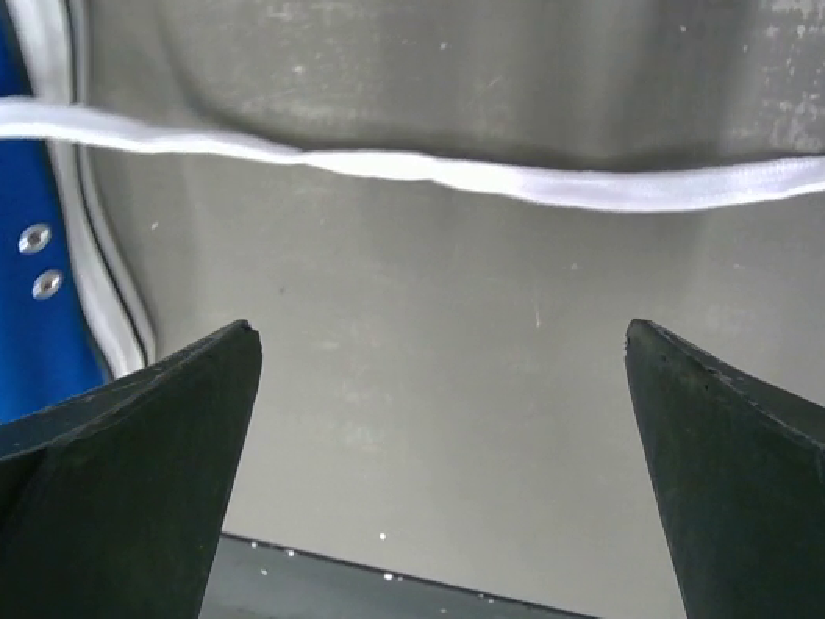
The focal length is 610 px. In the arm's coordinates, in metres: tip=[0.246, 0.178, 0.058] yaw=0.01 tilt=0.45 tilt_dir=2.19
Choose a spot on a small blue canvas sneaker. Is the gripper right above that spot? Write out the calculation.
Small blue canvas sneaker: pixel (53, 322)
Spot straight below the gripper: (484, 245)
Gap right in the image ~ -0.130 m
Gap up in the image ~ -0.027 m
Image right, in the arm's axes = (cos(yaw), sin(yaw)) = (cos(0.01), sin(0.01)) = (1.000, 0.010)
Image up, in the arm's axes = (-sin(yaw), cos(yaw)) = (-0.010, 1.000)
Move = gap right * image right + gap up * image up = -0.130 * (1.000, 0.010) + (-0.027) * (-0.010, 1.000) = (-0.130, -0.028) m
Target = tip + move = (0.246, 0.178) + (-0.130, -0.028) = (0.116, 0.150) m
Length of the move = sqrt((-0.130)**2 + (-0.028)**2) = 0.133 m
Lined up (within 0.02 m)? 0.133 >= 0.02, so no
